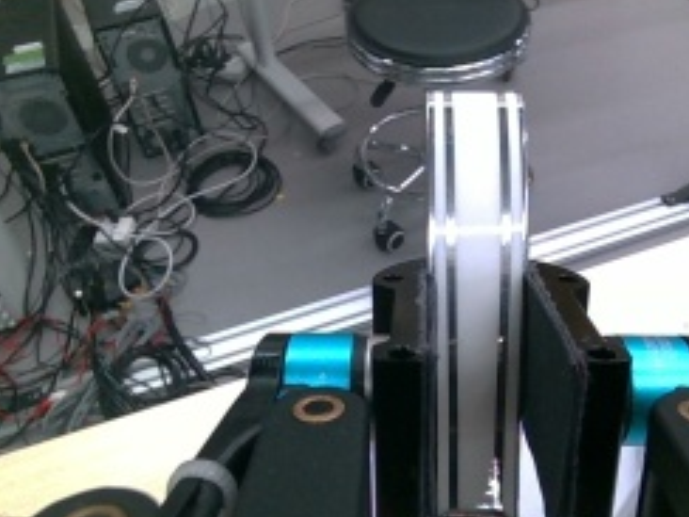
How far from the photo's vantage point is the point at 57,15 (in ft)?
4.628

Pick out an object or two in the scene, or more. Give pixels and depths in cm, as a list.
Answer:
- white disc (472, 272): 9.3 cm

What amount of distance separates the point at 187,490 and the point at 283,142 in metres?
1.573

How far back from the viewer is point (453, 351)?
3.56 inches

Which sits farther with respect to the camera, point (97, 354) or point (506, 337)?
point (97, 354)

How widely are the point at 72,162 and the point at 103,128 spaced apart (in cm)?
10.7

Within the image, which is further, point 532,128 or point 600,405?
point 532,128

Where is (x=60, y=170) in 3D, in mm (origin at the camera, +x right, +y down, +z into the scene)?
(-591, -182, 1373)

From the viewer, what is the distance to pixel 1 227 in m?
1.310

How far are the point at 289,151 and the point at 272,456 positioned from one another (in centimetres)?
154.3

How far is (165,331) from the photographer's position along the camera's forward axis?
120.9 centimetres

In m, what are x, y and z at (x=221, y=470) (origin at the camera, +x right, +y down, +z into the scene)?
(-0.013, 0.023, 0.068)

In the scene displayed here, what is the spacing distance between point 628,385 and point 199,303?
4.074ft

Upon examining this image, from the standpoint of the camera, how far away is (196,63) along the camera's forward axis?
180.0 cm

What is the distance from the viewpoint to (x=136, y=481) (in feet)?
1.145

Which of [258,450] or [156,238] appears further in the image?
[156,238]

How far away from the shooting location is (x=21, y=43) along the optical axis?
4.296 ft

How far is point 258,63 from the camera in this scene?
170.6 cm
